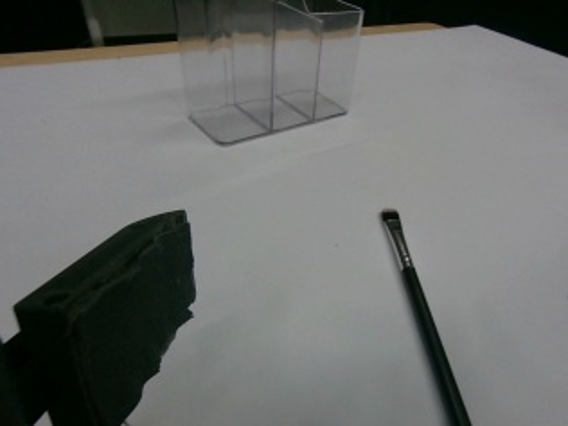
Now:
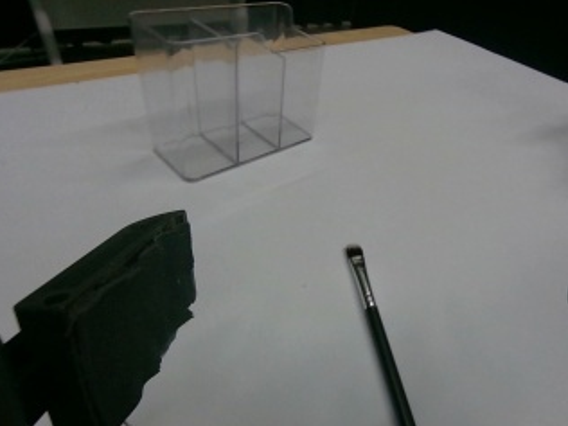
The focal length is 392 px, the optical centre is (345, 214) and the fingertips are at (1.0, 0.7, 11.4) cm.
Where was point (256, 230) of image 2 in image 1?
[287, 193]
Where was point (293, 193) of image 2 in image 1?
[327, 161]
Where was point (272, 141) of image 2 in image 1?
[306, 113]
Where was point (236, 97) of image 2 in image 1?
[272, 74]
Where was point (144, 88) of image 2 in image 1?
[183, 64]
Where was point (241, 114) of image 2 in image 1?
[276, 88]
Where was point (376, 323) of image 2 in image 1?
[415, 286]
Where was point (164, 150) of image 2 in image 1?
[198, 117]
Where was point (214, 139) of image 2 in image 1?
[249, 109]
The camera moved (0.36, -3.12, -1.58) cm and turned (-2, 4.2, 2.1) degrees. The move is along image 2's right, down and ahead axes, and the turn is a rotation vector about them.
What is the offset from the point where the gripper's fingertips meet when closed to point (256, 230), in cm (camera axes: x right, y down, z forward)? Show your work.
Match in image 1: (287, 193)
Lens distortion: small
With the camera's turn undone = (287, 193) rotated by (2, -4.2, -2.1) degrees = (256, 182)
Disparity in y = 182 − 230 = -48 px
Pixels from centre = 182 − 214 = -32 px
Depth = (focal length × move down − pixels from centre × move ahead) ÷ disparity = (392 × (-3.12) − (-32) × (-1.58)) ÷ (-48) = (-1223.04 − 50.56) ÷ (-48) = -1273.6 ÷ (-48) = 26.5 cm
Right of the camera = (x − centre x) × depth ÷ focal length = (256 − 345) × 26.5 ÷ 392 = -6.0 cm
Down from the camera = (y − centre y) × depth ÷ focal length = (230 − 214) × 26.5 ÷ 392 = 1.1 cm
Offset = (right, down, depth) − fingertips = (-6.0, 1.1, 26.5) − (1.0, 0.7, 11.4) = (-7.0, 0.4, 15.1) cm
Between the fingers? no
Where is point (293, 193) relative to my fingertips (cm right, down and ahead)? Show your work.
Match in image 1: (327, 161)
Lens distortion: small
With the camera's turn undone = (327, 161) rotated by (2, -4.2, -2.1) degrees = (296, 148)
Disparity in y = 148 − 193 = -45 px
Pixels from centre = 148 − 214 = -66 px
Depth = (focal length × move down − pixels from centre × move ahead) ÷ disparity = (392 × (-3.12) − (-66) × (-1.58)) ÷ (-45) = (-1223.04 − 104.28) ÷ (-45) = -1327.32 ÷ (-45) = 29.5 cm
Right of the camera = (x − centre x) × depth ÷ focal length = (293 − 345) × 29.5 ÷ 392 = -3.9 cm
Down from the camera = (y − centre y) × depth ÷ focal length = (193 − 214) × 29.5 ÷ 392 = -1.6 cm
Offset = (right, down, depth) − fingertips = (-3.9, -1.6, 29.5) − (1.0, 0.7, 11.4) = (-4.9, -2.3, 18.1) cm
Between the fingers? no
